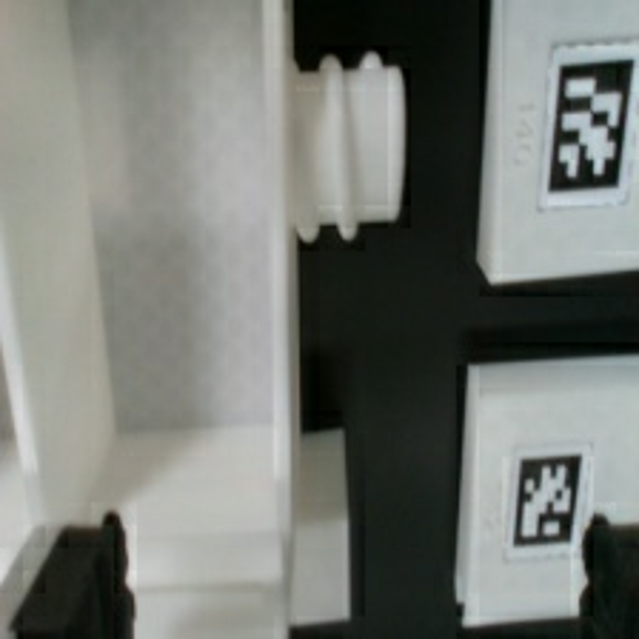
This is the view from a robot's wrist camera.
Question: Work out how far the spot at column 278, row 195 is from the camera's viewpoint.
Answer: Approximately 9.2cm.

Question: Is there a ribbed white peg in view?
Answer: yep

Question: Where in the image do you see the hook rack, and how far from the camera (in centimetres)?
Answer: There isn't a hook rack in this view.

